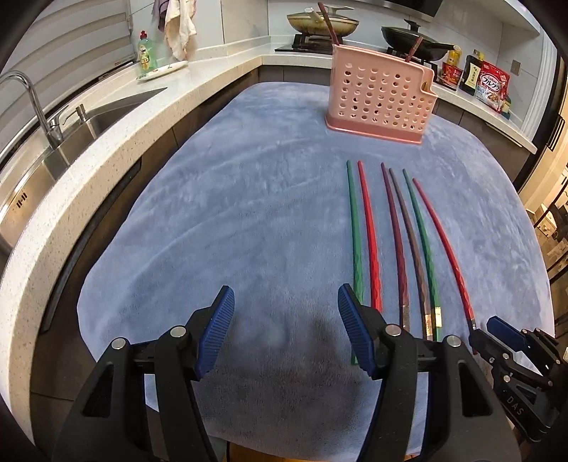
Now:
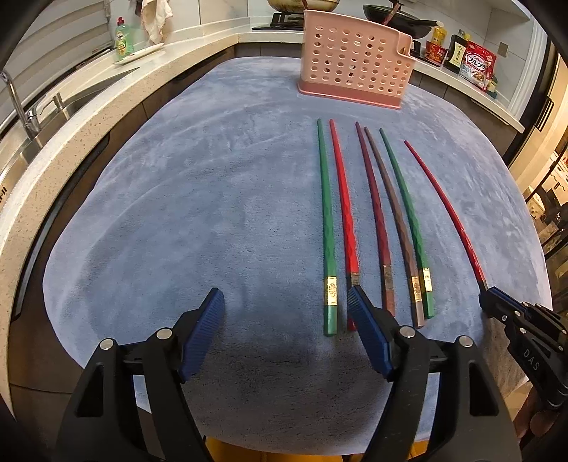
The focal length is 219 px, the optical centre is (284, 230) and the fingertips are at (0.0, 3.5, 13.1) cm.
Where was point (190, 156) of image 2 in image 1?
[229, 195]
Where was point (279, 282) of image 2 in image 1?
[316, 320]
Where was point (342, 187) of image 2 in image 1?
[369, 232]
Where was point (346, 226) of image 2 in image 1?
[373, 270]
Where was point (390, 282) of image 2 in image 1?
[407, 320]
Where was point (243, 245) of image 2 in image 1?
[285, 287]
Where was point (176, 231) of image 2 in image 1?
[222, 271]
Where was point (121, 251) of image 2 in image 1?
[166, 285]
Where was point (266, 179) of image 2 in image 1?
[303, 225]
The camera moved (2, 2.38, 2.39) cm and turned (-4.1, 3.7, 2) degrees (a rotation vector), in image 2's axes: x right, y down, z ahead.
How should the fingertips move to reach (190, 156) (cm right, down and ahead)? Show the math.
Same point in image 1: (229, 195)
Lens distortion: too large to triangulate
Depth: about 20.3 cm
Right of the camera: about -9.8 cm
Down from the camera: about -7.7 cm
Offset = (right, down, depth) - fingertips = (-9.8, -7.7, 20.3) - (0.0, 3.5, 13.1) = (-9.8, -11.2, 7.2) cm
Between the fingers? no
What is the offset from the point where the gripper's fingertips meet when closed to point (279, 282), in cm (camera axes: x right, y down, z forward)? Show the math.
Same point in image 1: (316, 320)
Lens distortion: too large to triangulate
Depth: about 14.2 cm
Right of the camera = (x - centre x) * depth / focal length = (279 - 284) * 14.2 / 219 = -0.3 cm
Down from the camera = (y - centre y) * depth / focal length = (282 - 230) * 14.2 / 219 = 3.4 cm
Offset = (right, down, depth) - fingertips = (-0.3, 3.4, 14.2) - (0.0, 3.5, 13.1) = (-0.3, -0.1, 1.1) cm
Between the fingers? maybe
